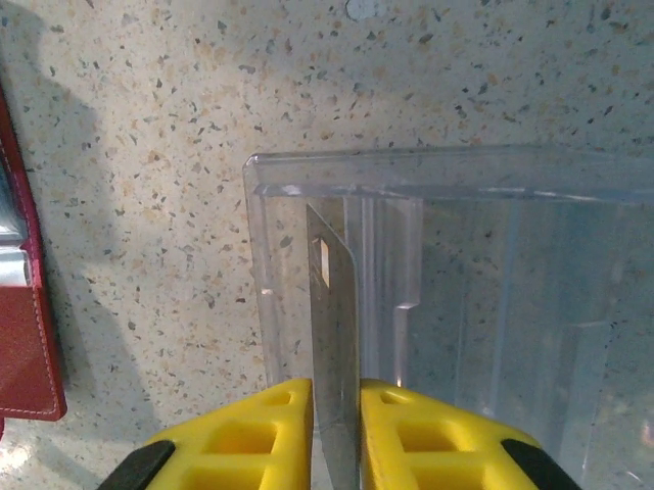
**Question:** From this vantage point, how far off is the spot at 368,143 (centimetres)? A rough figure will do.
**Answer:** 12 cm

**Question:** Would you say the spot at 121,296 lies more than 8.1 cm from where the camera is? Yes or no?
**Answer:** Yes

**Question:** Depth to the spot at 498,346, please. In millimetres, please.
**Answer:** 135 mm

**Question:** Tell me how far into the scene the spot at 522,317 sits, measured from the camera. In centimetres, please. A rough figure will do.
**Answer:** 13 cm

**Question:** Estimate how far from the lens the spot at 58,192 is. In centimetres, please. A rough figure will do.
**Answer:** 14 cm

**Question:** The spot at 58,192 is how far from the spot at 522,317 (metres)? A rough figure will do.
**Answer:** 0.17 m

